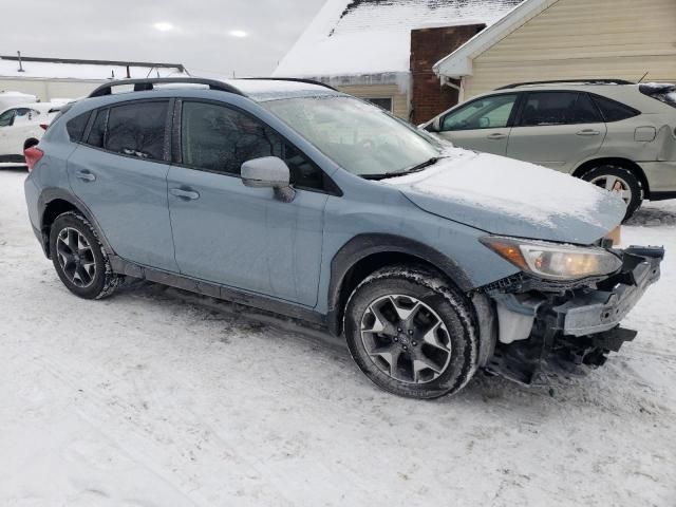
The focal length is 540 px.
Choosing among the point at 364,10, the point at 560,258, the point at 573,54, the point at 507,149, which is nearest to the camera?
the point at 560,258

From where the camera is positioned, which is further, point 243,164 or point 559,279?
point 243,164

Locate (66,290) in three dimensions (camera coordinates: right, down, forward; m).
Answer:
(-2.42, 0.33, 4.77)

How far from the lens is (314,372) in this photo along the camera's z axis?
3365 mm

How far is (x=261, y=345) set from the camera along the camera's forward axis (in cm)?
370

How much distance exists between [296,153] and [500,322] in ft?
4.92

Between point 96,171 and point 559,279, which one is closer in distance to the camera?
point 559,279

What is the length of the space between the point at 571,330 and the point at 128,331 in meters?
2.99

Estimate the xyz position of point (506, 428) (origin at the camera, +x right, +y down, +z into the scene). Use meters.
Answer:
(0.88, 0.91, 2.81)

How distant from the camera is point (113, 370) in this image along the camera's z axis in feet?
11.0

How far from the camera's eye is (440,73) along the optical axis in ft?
41.1

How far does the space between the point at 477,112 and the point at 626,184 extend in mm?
2180

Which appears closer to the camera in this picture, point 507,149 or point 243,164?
point 243,164

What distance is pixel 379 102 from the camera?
52.8 ft

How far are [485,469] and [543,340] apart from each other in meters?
0.68

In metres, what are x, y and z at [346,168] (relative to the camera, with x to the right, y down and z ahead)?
(0.05, -0.49, 3.12)

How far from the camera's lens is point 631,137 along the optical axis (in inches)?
261

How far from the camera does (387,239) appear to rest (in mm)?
2885

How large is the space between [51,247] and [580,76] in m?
11.4

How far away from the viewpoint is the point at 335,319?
3.21 m

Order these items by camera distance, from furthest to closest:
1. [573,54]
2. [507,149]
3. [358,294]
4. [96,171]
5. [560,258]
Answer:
[573,54]
[507,149]
[96,171]
[358,294]
[560,258]

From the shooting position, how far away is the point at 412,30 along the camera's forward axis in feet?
47.6

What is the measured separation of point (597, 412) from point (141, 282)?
389 cm
